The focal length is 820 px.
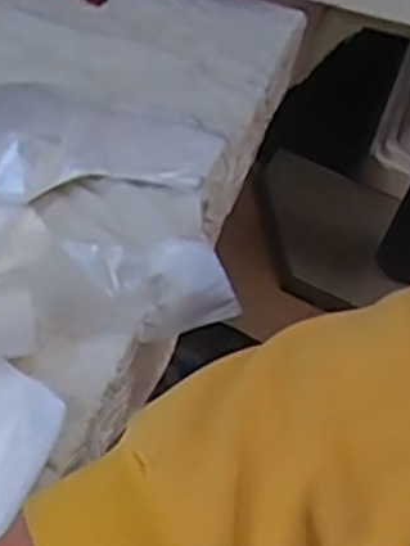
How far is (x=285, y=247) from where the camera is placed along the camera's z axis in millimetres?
888

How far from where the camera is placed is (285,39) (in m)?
0.70

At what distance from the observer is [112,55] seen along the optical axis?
64.1cm

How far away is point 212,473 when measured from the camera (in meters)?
0.30

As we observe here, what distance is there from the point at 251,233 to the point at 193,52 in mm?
268

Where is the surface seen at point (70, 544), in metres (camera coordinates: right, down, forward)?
(-0.050, 0.101, 0.295)

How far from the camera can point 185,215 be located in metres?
0.55

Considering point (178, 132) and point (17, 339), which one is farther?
point (178, 132)

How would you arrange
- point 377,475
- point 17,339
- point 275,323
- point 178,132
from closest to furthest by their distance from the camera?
point 377,475
point 17,339
point 178,132
point 275,323

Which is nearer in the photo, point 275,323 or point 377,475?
point 377,475

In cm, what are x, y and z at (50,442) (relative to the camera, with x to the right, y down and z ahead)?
(-7.8, 8.6, 40.8)

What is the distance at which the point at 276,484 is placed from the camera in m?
0.30

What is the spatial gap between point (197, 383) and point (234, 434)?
0.03 metres

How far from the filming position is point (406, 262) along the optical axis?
88.4 cm

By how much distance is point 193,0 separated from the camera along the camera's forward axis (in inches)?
28.10

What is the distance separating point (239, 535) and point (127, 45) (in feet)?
1.49

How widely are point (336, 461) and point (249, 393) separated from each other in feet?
0.14

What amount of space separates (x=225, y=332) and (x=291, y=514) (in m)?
0.53

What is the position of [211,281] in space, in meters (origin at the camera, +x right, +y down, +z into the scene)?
(0.004, 0.006, 0.490)

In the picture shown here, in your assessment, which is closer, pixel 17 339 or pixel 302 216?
pixel 17 339

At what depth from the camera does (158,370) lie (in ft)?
1.72

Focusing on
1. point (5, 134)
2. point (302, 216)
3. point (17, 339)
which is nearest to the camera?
point (17, 339)

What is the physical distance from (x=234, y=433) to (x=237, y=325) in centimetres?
50.6
